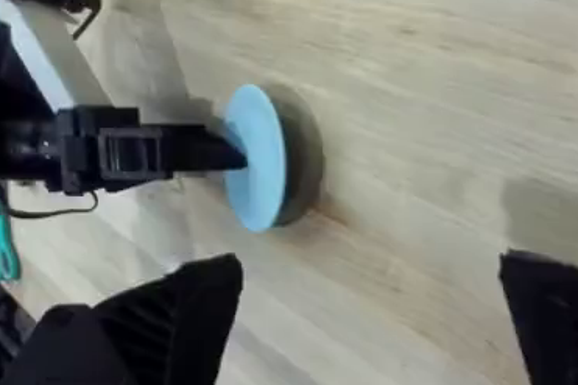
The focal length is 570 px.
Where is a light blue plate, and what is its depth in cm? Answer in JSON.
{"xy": [257, 181], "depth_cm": 45.1}
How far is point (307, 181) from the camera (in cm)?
44.2
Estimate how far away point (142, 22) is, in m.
0.543
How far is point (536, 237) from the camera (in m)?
0.335
